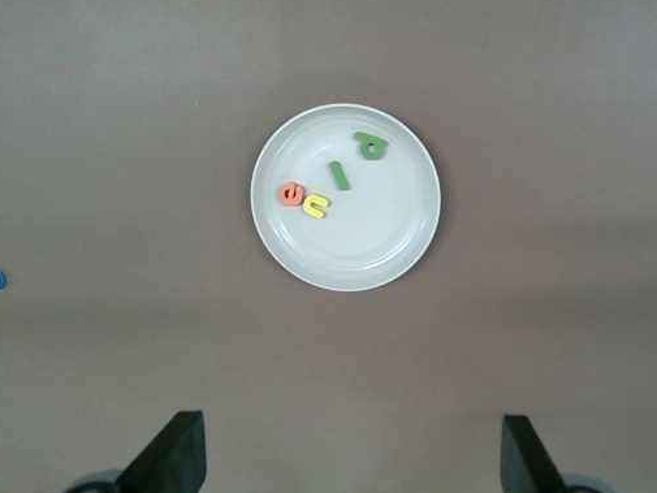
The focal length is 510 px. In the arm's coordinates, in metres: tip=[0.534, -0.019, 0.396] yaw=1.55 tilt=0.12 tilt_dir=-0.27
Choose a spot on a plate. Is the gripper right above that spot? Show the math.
Plate: pixel (354, 243)
Spot straight below the gripper: (387, 214)
Offset right in the image ≈ -0.037 m
Offset up in the image ≈ -0.034 m
Image right, in the arm's axes = (cos(yaw), sin(yaw)) = (cos(1.55), sin(1.55)) = (0.021, 1.000)
Image up, in the arm's axes = (-sin(yaw), cos(yaw)) = (-1.000, 0.021)
Move = offset right · image right + offset up · image up = -0.037 · (0.021, 1.000) + (-0.034) · (-1.000, 0.021) = (0.033, -0.038) m
Target = tip + move = (0.534, -0.019) + (0.033, -0.038) = (0.567, -0.057) m
Length of the move = √(0.033² + (-0.038)²) = 0.050 m
Lined up (within 0.02 m)? 0.050 ≥ 0.02, so no
